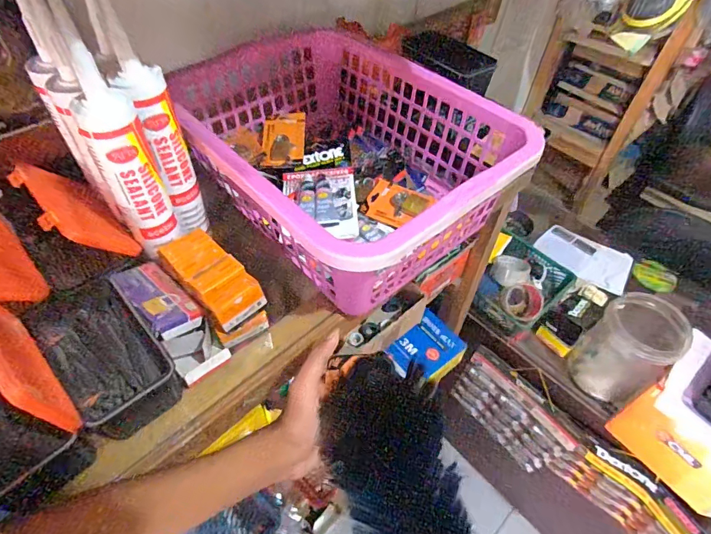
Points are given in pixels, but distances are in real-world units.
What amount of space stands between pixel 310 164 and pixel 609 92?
1.28 metres

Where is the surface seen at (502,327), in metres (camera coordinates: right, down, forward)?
(0.351, 0.145, 1.013)

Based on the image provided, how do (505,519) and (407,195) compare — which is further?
(505,519)

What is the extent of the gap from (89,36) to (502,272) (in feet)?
2.96

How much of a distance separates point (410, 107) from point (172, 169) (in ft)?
1.11

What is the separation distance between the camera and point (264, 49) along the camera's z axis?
0.61 meters

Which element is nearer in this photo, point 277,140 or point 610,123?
point 277,140

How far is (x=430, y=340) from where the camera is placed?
100.4 centimetres

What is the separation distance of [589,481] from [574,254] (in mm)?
576

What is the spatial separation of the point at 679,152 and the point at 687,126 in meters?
0.12

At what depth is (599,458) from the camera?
3.190 ft

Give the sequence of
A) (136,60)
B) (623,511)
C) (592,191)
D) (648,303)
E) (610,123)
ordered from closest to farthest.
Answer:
1. (136,60)
2. (648,303)
3. (623,511)
4. (610,123)
5. (592,191)

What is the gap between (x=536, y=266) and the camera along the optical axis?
1.10m

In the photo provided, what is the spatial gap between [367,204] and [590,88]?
49.55 inches

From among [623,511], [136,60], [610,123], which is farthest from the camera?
[610,123]

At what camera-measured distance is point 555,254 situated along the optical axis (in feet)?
3.80

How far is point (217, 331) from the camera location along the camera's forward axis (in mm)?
423

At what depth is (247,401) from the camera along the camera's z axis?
42.8 centimetres

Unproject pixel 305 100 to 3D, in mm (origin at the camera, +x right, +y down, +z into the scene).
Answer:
(-82, -272, 694)

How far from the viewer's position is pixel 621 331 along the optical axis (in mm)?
863

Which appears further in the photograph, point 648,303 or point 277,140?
point 648,303

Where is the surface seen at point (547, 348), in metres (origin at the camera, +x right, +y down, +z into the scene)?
(0.443, 0.188, 0.977)

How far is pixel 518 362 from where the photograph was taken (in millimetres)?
1034
